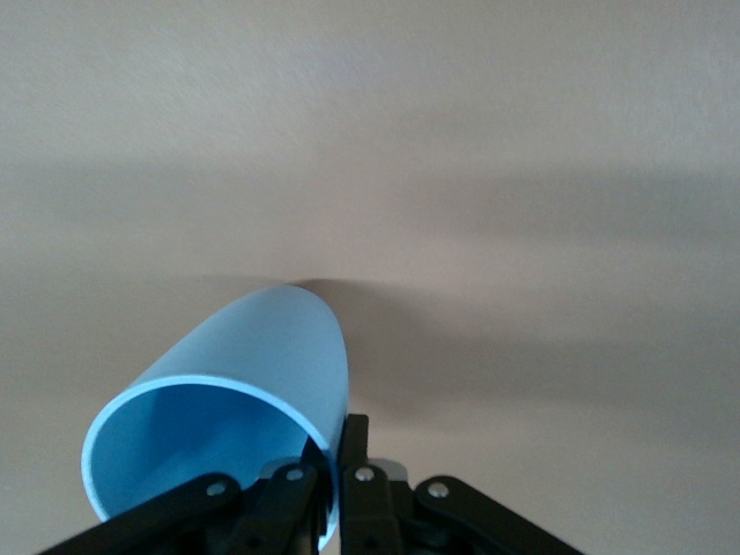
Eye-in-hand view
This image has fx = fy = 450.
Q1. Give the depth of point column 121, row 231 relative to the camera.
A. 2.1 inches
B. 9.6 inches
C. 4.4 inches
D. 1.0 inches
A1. B

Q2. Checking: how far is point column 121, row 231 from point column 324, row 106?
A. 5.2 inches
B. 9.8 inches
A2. A

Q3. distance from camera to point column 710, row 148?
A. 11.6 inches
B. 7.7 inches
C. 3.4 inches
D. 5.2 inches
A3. B

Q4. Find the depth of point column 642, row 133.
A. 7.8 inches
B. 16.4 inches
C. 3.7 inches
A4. A

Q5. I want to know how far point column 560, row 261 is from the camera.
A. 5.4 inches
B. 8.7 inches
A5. B

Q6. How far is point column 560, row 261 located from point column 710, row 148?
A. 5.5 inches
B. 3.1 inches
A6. B

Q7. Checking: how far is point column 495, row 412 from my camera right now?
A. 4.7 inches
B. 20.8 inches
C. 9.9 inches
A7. C

